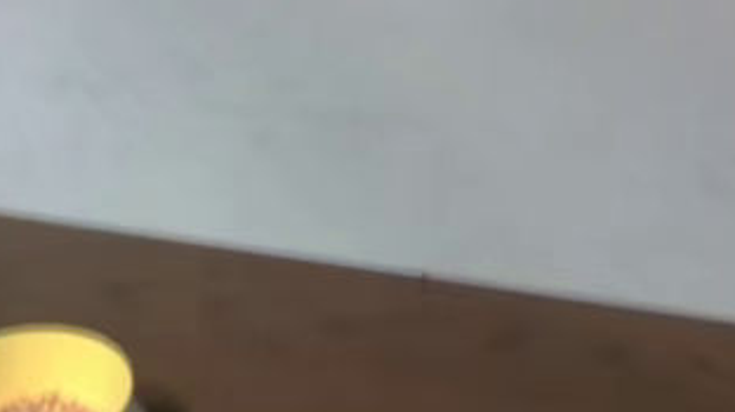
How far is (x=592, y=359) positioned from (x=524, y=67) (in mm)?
242

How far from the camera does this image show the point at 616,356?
61.6 centimetres

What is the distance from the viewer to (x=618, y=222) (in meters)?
0.66

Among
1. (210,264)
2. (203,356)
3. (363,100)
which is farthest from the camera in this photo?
(210,264)

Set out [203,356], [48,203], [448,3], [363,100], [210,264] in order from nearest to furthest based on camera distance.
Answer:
[203,356], [448,3], [363,100], [210,264], [48,203]

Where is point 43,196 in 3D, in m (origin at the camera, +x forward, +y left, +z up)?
(0.756, 0.317, 0.008)

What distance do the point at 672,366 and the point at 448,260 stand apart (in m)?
0.21

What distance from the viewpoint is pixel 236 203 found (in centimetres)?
71.8

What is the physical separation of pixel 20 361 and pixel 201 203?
0.30 m

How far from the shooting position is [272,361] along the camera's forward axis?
579mm

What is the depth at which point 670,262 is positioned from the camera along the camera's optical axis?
66.0 cm

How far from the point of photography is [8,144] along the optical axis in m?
0.74

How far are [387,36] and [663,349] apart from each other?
1.134 ft

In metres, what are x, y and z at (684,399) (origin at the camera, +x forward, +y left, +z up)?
(0.568, -0.242, -0.147)

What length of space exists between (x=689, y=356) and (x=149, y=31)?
53.3 centimetres

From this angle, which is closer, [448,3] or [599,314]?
[448,3]

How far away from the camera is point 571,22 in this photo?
60.5 cm

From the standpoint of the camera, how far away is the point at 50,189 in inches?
29.57

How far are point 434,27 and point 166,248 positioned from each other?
1.066ft

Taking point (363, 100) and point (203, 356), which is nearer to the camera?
point (203, 356)

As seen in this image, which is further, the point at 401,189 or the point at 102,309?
the point at 401,189

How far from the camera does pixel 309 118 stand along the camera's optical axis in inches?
26.58

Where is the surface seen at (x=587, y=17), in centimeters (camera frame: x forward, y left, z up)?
(60.1, -17.1, 14.4)
